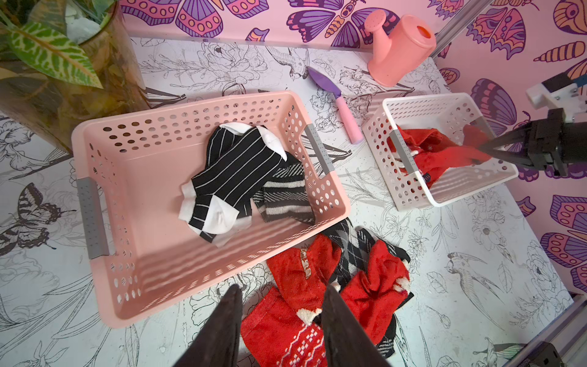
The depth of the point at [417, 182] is 36 centimeters.
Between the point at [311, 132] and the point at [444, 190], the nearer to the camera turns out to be the point at [311, 132].
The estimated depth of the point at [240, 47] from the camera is 45 centimeters.
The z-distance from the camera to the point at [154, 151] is 32 centimeters.
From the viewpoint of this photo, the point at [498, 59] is 57 centimeters away.
